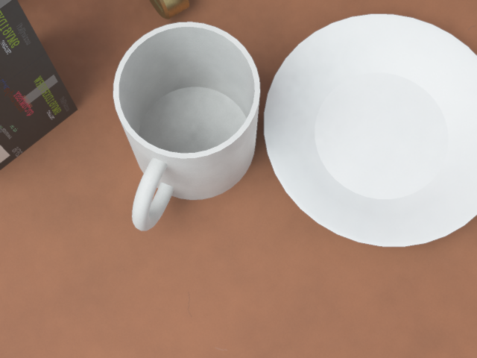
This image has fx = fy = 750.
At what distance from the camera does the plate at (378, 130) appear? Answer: 51.3 centimetres.
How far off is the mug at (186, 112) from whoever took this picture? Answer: 51.6 centimetres.
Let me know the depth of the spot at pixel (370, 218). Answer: 48.7 centimetres.
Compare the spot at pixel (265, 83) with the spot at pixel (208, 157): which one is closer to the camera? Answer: The spot at pixel (208, 157).
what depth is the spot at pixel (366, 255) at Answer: 49.3 centimetres.
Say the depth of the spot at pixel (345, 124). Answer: 51.4 centimetres.
